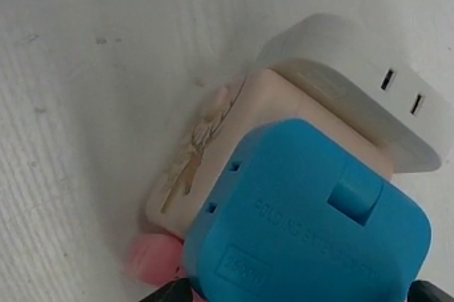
Input: Suppose the planner flips the frame vertically. Which side, right or left, holds the blue cube socket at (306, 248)?
Output: right
Input: Cutting the print down the middle and keeping only the left piece, would you still have most of the white adapter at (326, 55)?
Output: no
